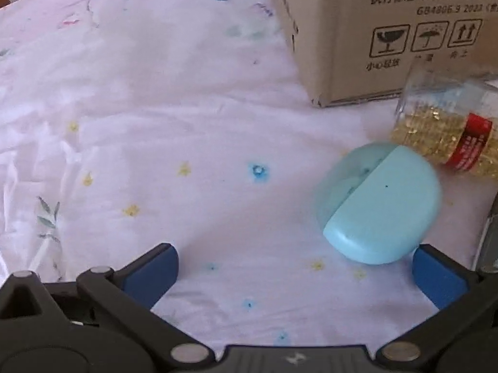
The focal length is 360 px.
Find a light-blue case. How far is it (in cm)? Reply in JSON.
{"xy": [379, 204], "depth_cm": 14.0}
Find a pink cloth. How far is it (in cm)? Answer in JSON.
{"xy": [106, 108], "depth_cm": 19.3}
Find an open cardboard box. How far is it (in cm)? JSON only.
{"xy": [444, 31], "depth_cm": 16.6}
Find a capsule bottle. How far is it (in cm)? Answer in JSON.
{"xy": [478, 138], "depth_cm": 14.3}
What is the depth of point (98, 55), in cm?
22.3
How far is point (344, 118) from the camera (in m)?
0.192
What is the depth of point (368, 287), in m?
0.142
